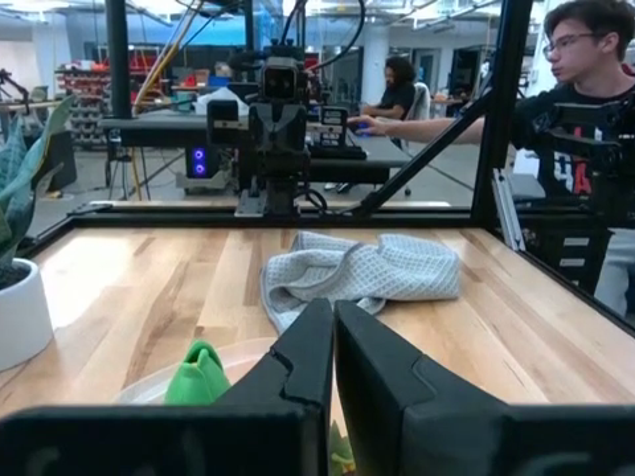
The point at <254, 343> or the point at <265, 105>, which one's closer?
the point at <254, 343>
The point at <230, 304> or the point at <5, 336>, which one's closer?
the point at <5, 336>
The point at <196, 216> or the point at <304, 304>, which one's closer?
the point at <304, 304>
How far does the point at <15, 389> lie from the point of view of this shot? No need to be exact.
about 15 inches
